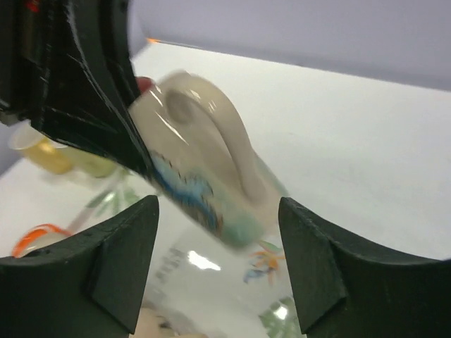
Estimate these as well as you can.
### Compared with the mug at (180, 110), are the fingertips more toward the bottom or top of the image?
Bottom.

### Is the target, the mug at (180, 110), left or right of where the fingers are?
Left.

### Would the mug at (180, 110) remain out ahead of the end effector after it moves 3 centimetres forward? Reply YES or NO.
YES.

